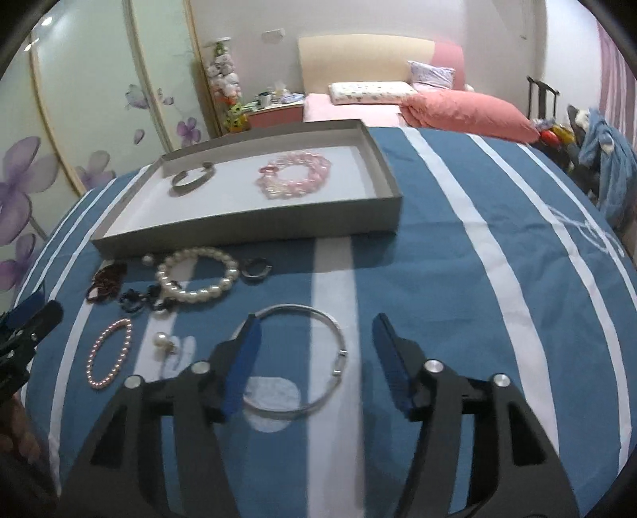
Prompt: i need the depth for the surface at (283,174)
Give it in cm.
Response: 26.8 centimetres

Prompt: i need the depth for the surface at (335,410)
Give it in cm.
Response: 10.9 centimetres

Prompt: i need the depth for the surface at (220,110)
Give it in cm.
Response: 175.9 centimetres

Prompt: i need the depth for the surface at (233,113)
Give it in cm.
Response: 171.2 centimetres

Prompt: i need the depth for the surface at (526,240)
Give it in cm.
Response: 16.6 centimetres

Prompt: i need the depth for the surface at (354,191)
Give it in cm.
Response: 23.0 centimetres

